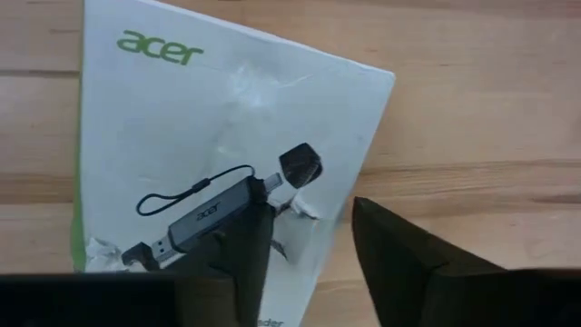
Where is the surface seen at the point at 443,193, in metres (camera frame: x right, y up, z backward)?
(0.061, -0.012, -0.116)

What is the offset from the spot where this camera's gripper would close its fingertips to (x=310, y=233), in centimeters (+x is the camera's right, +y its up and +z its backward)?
(-0.2, -1.0, -0.7)

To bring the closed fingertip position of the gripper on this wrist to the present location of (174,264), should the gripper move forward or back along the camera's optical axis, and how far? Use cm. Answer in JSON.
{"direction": "back", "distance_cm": 4.8}

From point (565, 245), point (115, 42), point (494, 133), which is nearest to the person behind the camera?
point (115, 42)

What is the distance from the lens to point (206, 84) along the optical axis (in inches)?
3.64

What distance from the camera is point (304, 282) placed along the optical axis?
125mm

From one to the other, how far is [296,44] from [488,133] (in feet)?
0.255

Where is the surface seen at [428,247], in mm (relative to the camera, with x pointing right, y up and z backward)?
(33, -20, -69)

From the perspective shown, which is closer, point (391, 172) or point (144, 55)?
point (144, 55)

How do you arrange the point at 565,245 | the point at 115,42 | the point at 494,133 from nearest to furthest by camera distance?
1. the point at 115,42
2. the point at 494,133
3. the point at 565,245

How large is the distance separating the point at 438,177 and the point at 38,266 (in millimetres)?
152

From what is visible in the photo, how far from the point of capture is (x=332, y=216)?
0.378ft

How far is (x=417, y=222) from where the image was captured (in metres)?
0.121

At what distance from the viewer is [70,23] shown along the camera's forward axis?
78 millimetres

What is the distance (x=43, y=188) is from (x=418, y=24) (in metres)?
0.133

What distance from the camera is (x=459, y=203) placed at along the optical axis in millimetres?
119

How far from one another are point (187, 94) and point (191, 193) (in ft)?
0.112

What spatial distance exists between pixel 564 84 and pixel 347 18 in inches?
3.28

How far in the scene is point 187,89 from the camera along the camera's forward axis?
92mm

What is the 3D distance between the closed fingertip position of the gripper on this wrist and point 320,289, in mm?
42

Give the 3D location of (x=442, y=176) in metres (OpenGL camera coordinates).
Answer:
(0.059, -0.005, -0.113)

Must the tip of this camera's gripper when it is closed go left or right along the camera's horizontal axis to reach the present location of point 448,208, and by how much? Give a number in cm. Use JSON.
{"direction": "right", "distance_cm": 5.4}

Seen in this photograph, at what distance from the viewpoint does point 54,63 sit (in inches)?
3.23

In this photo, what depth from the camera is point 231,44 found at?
3.51 inches

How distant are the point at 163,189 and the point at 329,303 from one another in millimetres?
87

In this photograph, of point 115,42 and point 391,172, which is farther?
point 391,172
